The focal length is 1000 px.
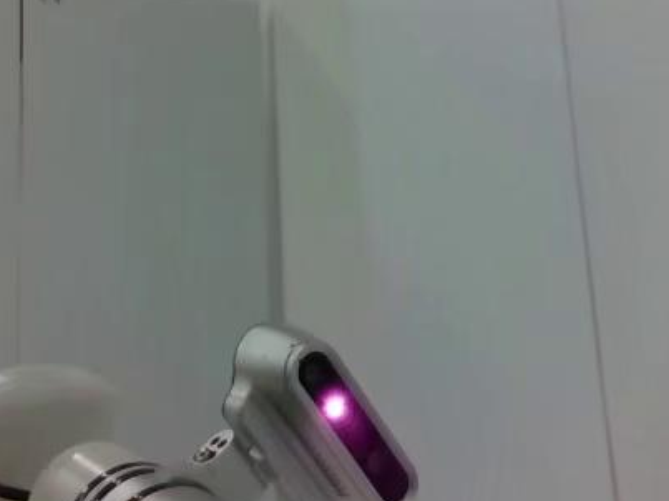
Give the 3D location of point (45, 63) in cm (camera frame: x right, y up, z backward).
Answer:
(-41.0, 26.6, -142.6)

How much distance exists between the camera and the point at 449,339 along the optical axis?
0.897 metres

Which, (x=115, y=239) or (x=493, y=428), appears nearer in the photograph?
(x=493, y=428)

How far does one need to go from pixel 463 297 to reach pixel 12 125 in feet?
2.638

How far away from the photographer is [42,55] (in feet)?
4.679

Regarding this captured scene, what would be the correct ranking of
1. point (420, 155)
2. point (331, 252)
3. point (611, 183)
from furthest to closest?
point (331, 252), point (420, 155), point (611, 183)

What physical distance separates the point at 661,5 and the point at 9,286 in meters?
1.006

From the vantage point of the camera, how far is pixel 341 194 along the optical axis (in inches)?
45.27

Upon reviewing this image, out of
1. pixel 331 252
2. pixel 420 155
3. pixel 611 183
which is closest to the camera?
pixel 611 183

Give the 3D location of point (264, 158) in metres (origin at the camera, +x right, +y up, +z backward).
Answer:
(-0.103, 0.137, -1.483)

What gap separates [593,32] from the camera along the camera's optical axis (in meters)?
0.697

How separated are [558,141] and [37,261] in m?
0.873

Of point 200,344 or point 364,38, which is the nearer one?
point 364,38

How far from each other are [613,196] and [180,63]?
925 mm

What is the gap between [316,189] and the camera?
4.033ft

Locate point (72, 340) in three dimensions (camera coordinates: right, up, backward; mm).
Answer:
(-361, -125, -1387)

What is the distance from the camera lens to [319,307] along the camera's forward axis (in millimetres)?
1222

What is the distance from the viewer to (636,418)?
66.3cm

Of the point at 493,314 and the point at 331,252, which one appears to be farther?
the point at 331,252

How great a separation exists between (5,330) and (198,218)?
1.000ft

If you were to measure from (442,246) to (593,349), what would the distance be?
0.230m

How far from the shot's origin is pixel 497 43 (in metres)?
0.815

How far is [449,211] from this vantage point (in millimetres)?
895
